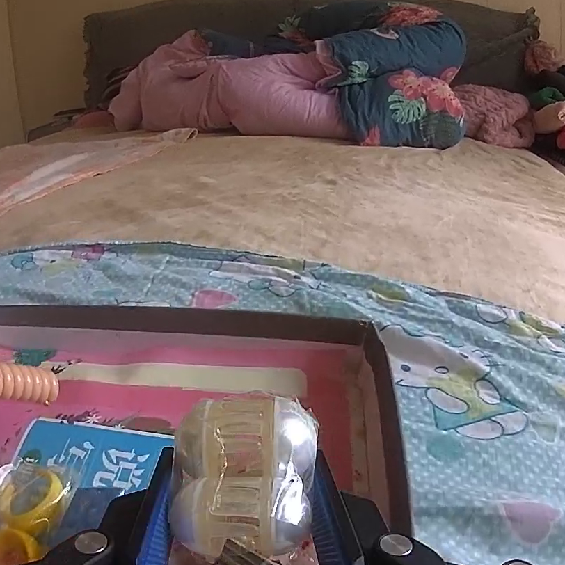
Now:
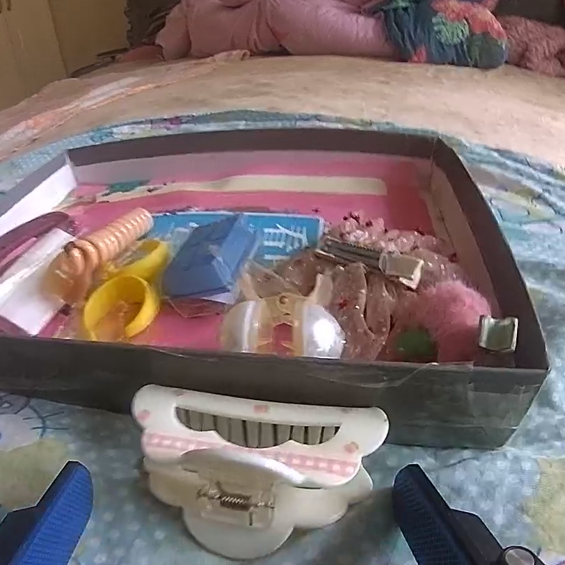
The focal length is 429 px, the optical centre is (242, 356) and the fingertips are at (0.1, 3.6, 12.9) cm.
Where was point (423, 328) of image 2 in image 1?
out of view
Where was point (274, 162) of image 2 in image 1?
[187, 345]
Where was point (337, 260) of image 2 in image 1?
[217, 561]
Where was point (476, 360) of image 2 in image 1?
out of view
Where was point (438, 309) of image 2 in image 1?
out of view
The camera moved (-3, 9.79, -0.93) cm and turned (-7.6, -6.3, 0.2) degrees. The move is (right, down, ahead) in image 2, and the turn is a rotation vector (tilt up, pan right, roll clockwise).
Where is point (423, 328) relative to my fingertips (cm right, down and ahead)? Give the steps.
Same point in image 1: out of view, so can't triangulate
Depth by eye ≈ 13.4 cm
Right of the camera ≈ 6.1 cm
Down from the camera ≈ -0.9 cm
Offset = (right, down, depth) - fingertips = (6.1, -0.9, 13.4) - (0.1, 3.6, 12.9) = (6.0, -4.5, 0.5) cm
Is that point where the fingertips would close? no
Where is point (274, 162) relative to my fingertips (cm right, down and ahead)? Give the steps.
Same point in image 1: (187, 345)
Lens distortion: too large to triangulate
Depth by eye ≈ 29.0 cm
Right of the camera ≈ 2.4 cm
Down from the camera ≈ -14.2 cm
Offset = (right, down, depth) - fingertips = (2.4, -14.2, 29.0) - (0.1, 3.6, 12.9) = (2.3, -17.8, 16.1) cm
Is that point where the fingertips would close? no
